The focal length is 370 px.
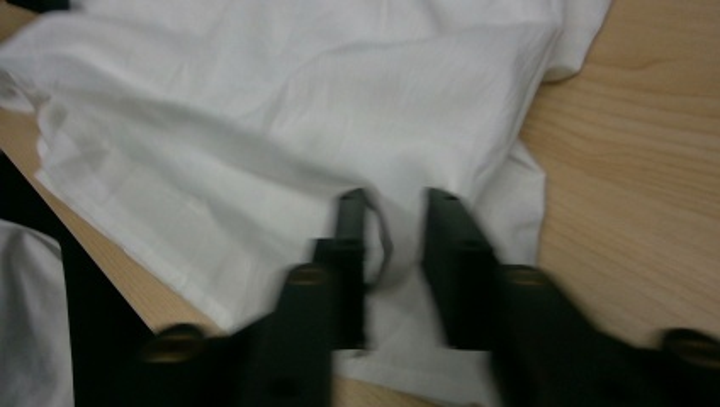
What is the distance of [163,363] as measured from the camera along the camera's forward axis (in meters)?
0.055

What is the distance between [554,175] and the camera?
0.165 metres

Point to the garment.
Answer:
(298,109)

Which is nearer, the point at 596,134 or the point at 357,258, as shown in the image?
the point at 357,258

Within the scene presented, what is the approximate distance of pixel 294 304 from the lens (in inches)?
2.57

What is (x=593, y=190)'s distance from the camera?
6.17 inches

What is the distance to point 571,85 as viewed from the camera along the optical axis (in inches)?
7.48

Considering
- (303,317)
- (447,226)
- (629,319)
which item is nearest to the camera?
(303,317)

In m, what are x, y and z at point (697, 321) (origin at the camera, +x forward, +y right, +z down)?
(0.126, 0.116, 0.041)

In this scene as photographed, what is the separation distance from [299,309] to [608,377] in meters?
0.047

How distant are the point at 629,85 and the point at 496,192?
0.295ft

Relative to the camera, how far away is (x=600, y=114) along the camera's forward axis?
17.7cm

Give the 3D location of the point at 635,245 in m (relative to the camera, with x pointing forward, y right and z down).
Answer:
(0.142, 0.107, 0.016)

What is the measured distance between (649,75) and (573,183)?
0.078 metres

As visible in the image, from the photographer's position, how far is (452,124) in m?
0.171

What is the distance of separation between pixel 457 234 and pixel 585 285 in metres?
0.090

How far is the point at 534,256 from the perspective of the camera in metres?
0.148
